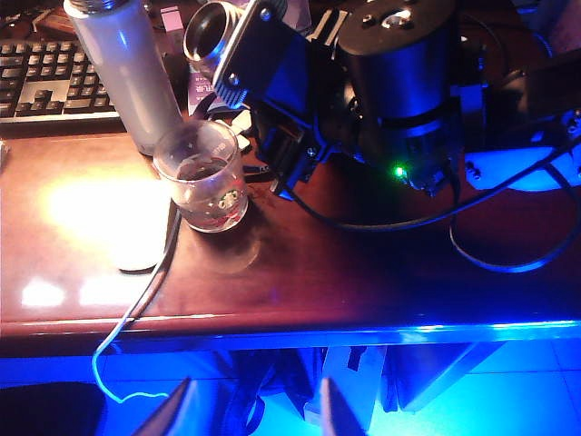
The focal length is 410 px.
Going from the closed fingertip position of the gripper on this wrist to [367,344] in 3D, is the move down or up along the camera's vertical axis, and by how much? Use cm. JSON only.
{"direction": "down", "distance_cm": 8.6}

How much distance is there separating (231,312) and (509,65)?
0.505m

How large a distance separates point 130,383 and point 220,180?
3.510 feet

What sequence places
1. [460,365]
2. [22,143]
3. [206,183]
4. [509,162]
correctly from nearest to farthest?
[509,162] < [206,183] < [22,143] < [460,365]

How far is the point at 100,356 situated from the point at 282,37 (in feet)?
1.126

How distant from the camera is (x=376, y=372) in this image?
0.975 m

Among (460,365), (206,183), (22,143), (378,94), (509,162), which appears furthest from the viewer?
(460,365)

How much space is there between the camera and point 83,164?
1.645ft

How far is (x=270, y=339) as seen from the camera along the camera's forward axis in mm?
399

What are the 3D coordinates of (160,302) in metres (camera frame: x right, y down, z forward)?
(-0.134, 0.081, 0.402)

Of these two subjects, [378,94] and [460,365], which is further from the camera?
[460,365]

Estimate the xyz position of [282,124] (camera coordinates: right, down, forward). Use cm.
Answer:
(-1.2, -7.3, 32.0)

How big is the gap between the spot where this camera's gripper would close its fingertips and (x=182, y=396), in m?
0.017

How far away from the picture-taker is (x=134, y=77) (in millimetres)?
414

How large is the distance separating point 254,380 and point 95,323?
704 millimetres

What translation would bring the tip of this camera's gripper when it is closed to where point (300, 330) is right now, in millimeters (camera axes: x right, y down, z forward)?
(12, 67, 294)

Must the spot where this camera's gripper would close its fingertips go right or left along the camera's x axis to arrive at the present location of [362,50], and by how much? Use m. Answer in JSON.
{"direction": "right", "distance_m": 0.045}

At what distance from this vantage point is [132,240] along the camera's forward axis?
438 mm

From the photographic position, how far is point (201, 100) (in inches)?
21.49

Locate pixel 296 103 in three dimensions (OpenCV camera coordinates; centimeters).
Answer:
(-0.1, -8.4, 29.7)

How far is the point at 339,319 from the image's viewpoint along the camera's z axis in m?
0.388

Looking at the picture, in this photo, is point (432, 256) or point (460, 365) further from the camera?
point (460, 365)

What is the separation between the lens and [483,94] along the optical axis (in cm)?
25.2

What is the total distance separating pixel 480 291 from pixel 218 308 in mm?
252

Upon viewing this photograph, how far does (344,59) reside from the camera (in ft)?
0.793

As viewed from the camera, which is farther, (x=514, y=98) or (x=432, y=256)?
(x=432, y=256)

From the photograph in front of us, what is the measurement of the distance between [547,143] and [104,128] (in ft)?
1.624
